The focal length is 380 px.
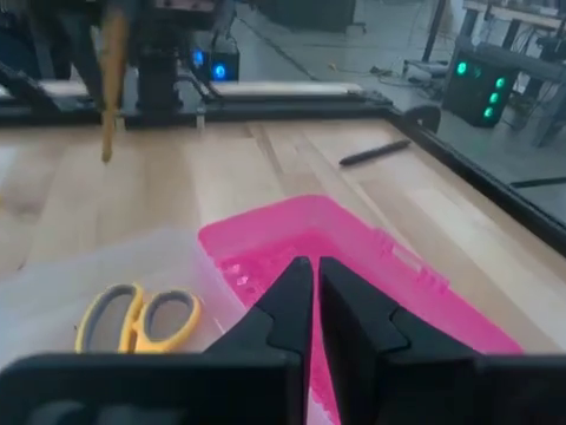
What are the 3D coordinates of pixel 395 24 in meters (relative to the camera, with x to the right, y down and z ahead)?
(1.319, -2.202, 4.456)

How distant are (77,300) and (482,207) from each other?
1.364 ft

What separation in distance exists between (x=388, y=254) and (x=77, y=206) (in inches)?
11.49

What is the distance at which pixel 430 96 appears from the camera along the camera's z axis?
3749 mm

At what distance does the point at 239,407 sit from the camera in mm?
35

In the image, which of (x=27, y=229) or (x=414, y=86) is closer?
(x=27, y=229)

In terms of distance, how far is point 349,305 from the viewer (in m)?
0.075

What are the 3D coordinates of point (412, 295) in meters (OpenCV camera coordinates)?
(0.101, 0.065, 0.299)

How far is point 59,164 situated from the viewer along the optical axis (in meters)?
0.428

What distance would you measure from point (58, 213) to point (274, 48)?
13.701ft

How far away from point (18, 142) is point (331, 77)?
11.472ft

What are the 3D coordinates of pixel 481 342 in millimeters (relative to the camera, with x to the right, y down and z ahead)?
(134, 88, 257)

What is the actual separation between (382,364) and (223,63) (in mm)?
2650

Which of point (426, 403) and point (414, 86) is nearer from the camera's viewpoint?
point (426, 403)

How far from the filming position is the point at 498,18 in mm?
3228

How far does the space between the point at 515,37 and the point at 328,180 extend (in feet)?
11.560

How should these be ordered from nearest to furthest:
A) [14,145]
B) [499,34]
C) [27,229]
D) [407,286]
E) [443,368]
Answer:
[443,368], [407,286], [27,229], [14,145], [499,34]

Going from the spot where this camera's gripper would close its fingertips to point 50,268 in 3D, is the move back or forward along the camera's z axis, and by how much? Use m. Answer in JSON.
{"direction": "forward", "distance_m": 0.140}

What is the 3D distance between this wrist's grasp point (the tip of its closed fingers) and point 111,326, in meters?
0.196

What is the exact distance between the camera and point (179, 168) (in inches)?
17.57

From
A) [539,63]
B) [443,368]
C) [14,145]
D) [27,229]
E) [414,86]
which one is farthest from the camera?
[414,86]

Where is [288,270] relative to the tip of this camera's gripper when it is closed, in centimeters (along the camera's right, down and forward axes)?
(-0.9, -0.4, -1.6)

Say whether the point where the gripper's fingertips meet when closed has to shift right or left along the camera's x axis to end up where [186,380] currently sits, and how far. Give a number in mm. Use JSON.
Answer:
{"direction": "left", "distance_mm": 19}

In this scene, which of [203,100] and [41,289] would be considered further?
[203,100]

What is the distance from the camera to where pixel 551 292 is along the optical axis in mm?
327

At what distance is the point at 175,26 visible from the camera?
0.297m

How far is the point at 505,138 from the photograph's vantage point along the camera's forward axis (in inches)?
121.74
